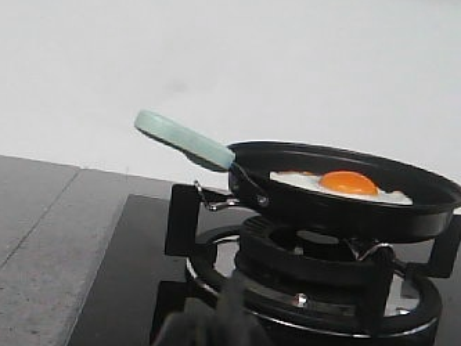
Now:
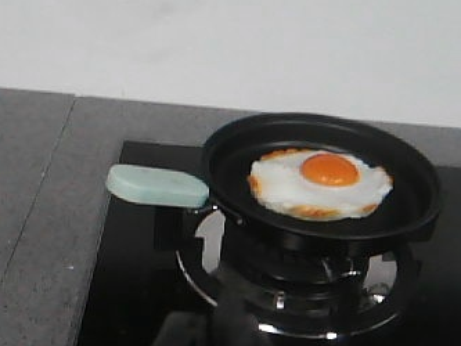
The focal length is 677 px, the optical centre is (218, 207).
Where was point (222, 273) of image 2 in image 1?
[236, 278]
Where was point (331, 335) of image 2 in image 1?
[358, 335]
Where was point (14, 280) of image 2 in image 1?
[12, 271]
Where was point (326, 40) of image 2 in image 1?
[328, 127]
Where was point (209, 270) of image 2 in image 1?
[222, 274]
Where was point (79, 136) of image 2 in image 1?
[83, 191]
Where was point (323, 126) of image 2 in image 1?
[337, 159]
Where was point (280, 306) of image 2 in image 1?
[301, 305]
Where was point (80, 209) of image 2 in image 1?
[84, 234]
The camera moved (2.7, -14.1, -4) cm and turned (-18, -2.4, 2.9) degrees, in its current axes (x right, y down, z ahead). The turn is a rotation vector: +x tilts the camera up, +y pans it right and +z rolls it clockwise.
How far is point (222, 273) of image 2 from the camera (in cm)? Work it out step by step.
In image 1: (236, 278)
Lens distortion: small
Without the rotation = (236, 278) rotated by (18, 2.4, -2.9) degrees = (263, 61)
Parallax in y = 61 - 273 = -212 px
Pixels from centre = 61 - 207 = -146 px
Depth = (focal length * move down - pixels from centre * move ahead) / parallax = (677 * (-14.1) - (-146) * (-4)) / (-212) = (-9545.7 - 584) / (-212) = -10129.7 / (-212) = 47.8 cm
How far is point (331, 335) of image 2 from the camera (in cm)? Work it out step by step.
In image 1: (358, 335)
Lens distortion: small
Without the rotation = (358, 335) rotated by (18, 2.4, -2.9) degrees = (388, 113)
Parallax in y = 113 - 335 = -222 px
Pixels from centre = 113 - 207 = -94 px
Depth = (focal length * move down - pixels from centre * move ahead) / parallax = (677 * (-14.1) - (-94) * (-4)) / (-222) = (-9545.7 - 376) / (-222) = -9921.7 / (-222) = 44.7 cm
